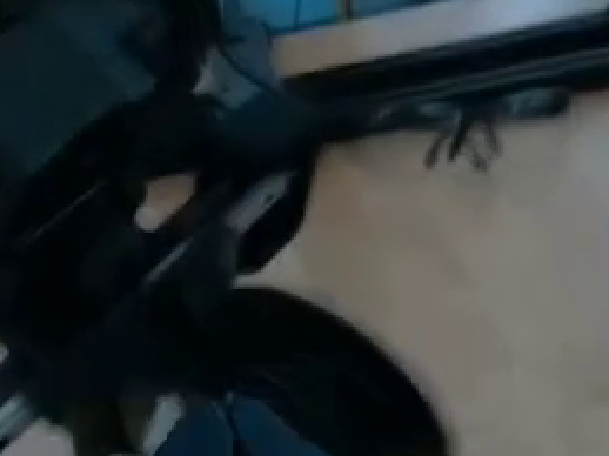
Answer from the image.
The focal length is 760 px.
Estimate how far from the lens the point at column 464, row 337 is. (in millimeters) Answer: about 392 mm
is the point at column 379, row 97 more distant from the lens than the point at column 502, row 407
Write 1 for yes and 0 for no. Answer: 1
What's the range from the camera to the point at column 313, row 50, in millimeters? Answer: about 635 mm
The point at column 532, row 440: less than 200 mm from camera? Write 1 for yes and 0 for no. Answer: 0
is the point at column 417, row 142 closer than 300 mm to the camera
Write 1 for yes and 0 for no. Answer: 0
Measure the point at column 502, row 407 to the point at column 379, row 97, straight line. (in millimeters) Answer: about 257 mm
